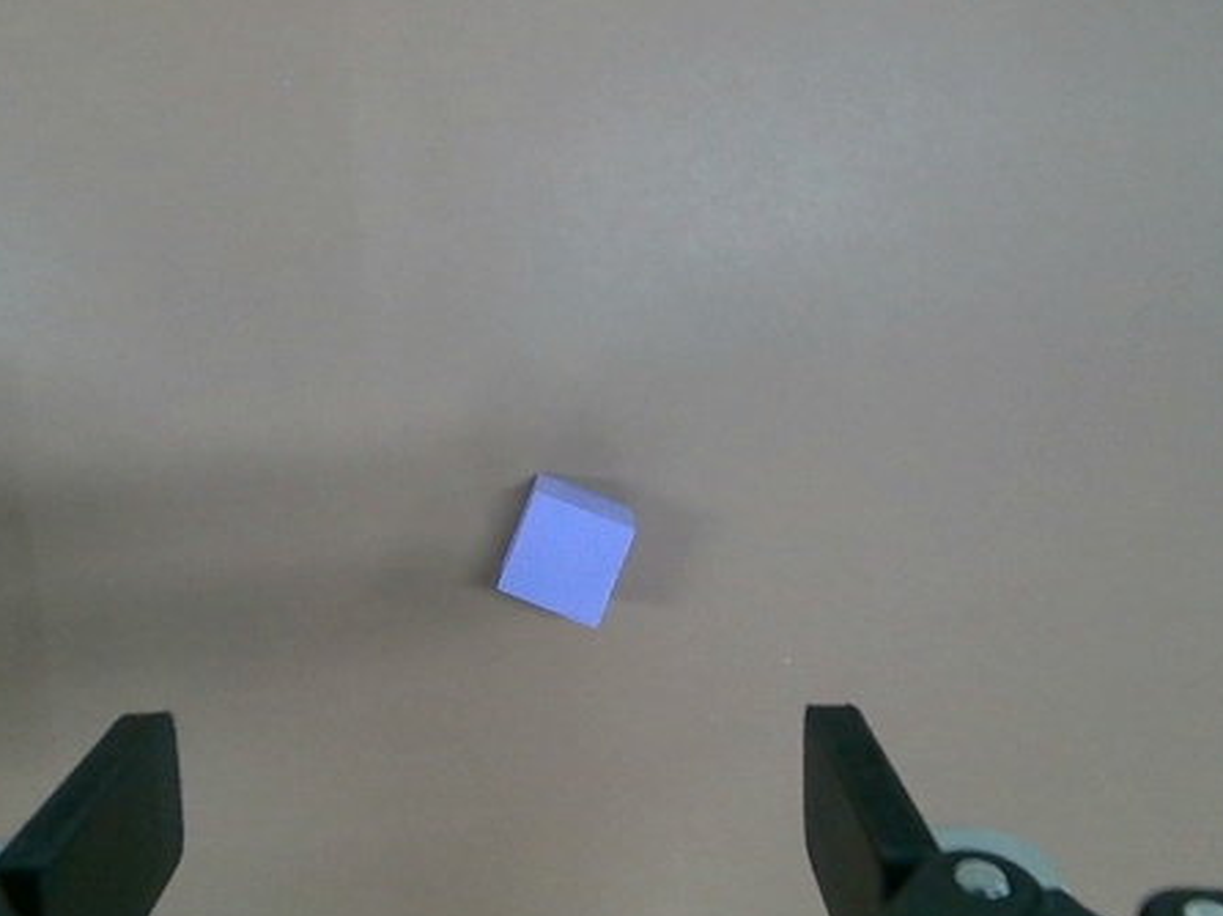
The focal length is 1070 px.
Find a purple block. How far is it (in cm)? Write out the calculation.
Position in the image: (571, 541)
Edge pixels: (546, 610), (589, 494)
Size in pixels = √((589 - 546)² + (610 - 494)²) = 124 px
True size ≈ 6.8 cm
Distance from the camera = focal length · true size / size in pixels = 1070 · 6.8 / 124 = 58.7 cm
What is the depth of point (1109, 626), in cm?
64.3
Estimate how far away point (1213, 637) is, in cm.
64.3
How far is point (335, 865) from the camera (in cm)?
65.9
